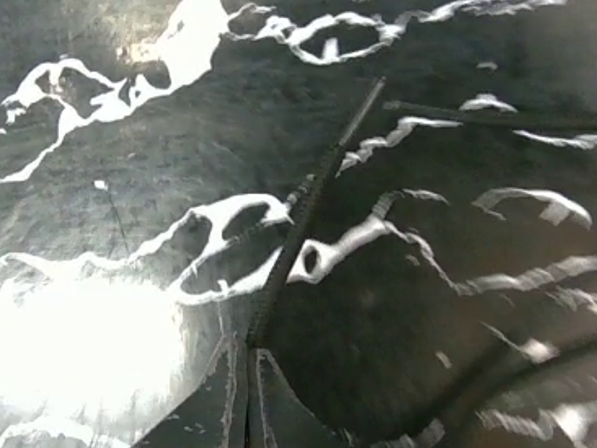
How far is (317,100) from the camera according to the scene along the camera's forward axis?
0.541 feet

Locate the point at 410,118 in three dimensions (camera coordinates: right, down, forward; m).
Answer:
(0.028, -0.026, 0.166)

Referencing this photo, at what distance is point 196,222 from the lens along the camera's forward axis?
0.16m

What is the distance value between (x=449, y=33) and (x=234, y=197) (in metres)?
0.07

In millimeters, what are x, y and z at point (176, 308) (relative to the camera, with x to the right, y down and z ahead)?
(-32, 22, 164)

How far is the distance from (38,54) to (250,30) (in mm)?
54

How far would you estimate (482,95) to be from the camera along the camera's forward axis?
16.7 cm

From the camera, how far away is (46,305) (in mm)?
162

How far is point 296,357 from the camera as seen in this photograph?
166mm

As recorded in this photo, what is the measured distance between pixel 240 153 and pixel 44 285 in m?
0.06

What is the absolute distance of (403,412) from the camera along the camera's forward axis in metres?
0.17

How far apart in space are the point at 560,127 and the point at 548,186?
1.5 cm

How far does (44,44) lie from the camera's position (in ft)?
0.53

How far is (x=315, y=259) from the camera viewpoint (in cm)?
16.6

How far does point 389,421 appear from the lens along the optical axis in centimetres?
16.8

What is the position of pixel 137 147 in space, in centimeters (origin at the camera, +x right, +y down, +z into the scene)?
(-4.1, -1.9, 16.3)

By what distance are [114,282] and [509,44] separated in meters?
0.12
